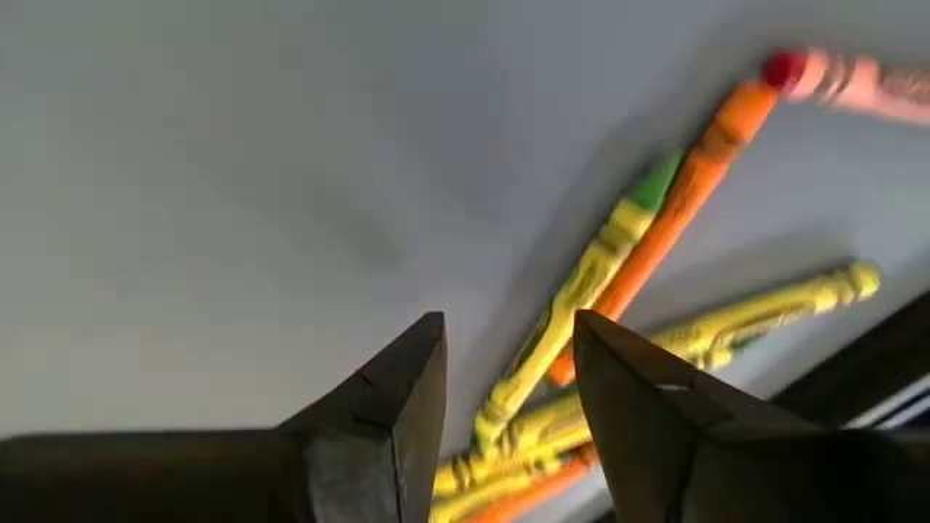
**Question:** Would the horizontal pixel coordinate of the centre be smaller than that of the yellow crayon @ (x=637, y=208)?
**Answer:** yes

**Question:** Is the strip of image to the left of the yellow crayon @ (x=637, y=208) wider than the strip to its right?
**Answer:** yes

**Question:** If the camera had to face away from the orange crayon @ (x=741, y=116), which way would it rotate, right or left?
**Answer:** left

